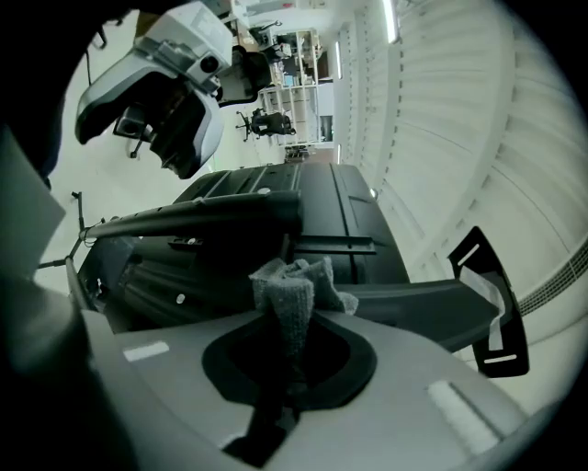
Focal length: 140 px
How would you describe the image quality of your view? Wide-angle distortion, dark corners and blurry near edges
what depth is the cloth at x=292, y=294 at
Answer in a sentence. The camera depth at the cloth at x=292, y=294 is 0.08 meters.
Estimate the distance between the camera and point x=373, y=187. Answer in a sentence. Point x=373, y=187 is at a depth of 2.61 meters.
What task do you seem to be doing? Apparently handling a small grey cloth
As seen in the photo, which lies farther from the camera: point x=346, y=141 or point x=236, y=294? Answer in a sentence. Out of point x=346, y=141 and point x=236, y=294, the one further from the camera is point x=346, y=141.
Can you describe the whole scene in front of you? The view is turned sideways and shows a large indoor workspace with a pale ribbed wall or ceiling, strip lights, shelves and office chairs. A big black ribbed object fills the middle, with a black tube in front of it and a grey and black robotic-looking device at the upper left. Close to the camera, a small grey cloth sits at a dark opening in a light grey gripper-like part.
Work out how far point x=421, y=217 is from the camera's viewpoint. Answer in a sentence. Point x=421, y=217 lies at roughly 1.39 meters from the camera.
